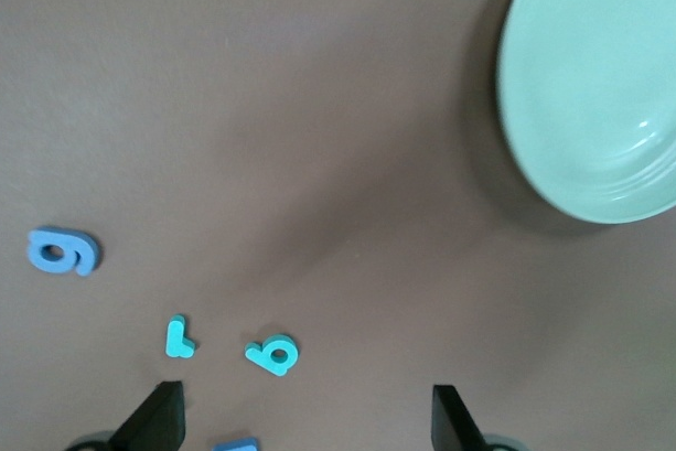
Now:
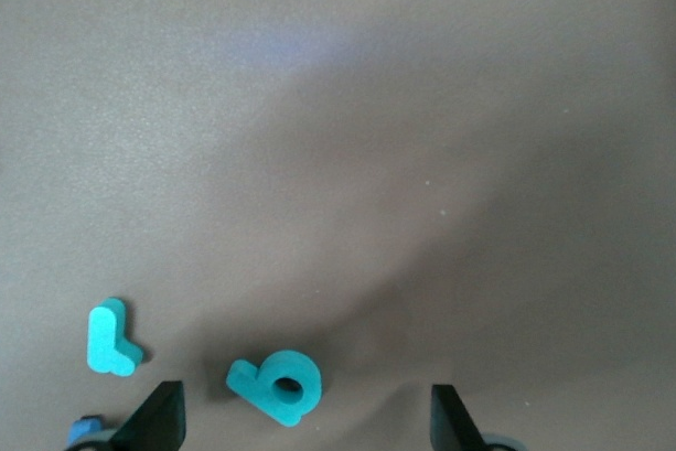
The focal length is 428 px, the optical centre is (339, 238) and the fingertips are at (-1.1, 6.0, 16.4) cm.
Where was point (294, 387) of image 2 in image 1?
[283, 354]
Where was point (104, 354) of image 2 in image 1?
[176, 346]
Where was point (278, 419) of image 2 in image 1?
[274, 372]
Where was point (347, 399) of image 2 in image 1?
[312, 358]
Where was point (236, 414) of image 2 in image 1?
[251, 371]
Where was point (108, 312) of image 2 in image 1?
[179, 323]
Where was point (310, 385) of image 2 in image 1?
[291, 352]
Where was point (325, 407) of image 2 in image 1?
[300, 363]
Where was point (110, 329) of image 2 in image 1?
[180, 332]
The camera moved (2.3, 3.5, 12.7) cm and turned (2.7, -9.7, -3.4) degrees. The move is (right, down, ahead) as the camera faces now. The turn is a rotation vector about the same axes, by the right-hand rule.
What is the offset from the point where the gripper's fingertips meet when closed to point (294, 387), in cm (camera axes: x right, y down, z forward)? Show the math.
In image 1: (283, 354)
Lens distortion: small
With the camera's turn undone = (283, 354) rotated by (-2.7, 9.7, 3.4) degrees = (348, 373)
Parallax in x = 348 - 294 = 54 px
Pixels from centre = 348 - 339 = 9 px
Depth = (focal length · move right - pixels from centre · move ahead) / parallax = (428 · 2.3 - 9 · 12.7) / 54 = (984.4 - 114.3) / 54 = 870.1 / 54 = 16.1 cm
Right of the camera = (x - centre x) · depth / focal length = (294 - 339) · 16.1 / 428 = -1.7 cm
Down from the camera = (y - centre y) · depth / focal length = (387 - 238) · 16.1 / 428 = 5.6 cm
Offset = (right, down, depth) - fingertips = (-1.7, 5.6, 16.1) - (-1.1, 6.0, 16.4) = (-0.6, -0.4, -0.3) cm
Between the fingers? yes
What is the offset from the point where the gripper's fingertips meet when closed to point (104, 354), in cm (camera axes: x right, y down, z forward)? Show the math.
In image 1: (176, 346)
Lens distortion: small
With the camera's turn undone = (176, 346) rotated by (-2.7, 9.7, 3.4) degrees = (247, 354)
Parallax in x = 247 - 104 = 143 px
Pixels from centre = 247 - 339 = -92 px
Depth = (focal length · move right - pixels from centre · move ahead) / parallax = (428 · 2.3 - (-92) · 12.7) / 143 = (984.4 - (-1168.4)) / 143 = 2152.8 / 143 = 15.1 cm
Right of the camera ≈ -8.5 cm
Down from the camera ≈ 4.1 cm
Offset = (right, down, depth) - fingertips = (-8.5, 4.1, 15.1) - (-1.1, 6.0, 16.4) = (-7.4, -1.9, -1.3) cm
Between the fingers? no
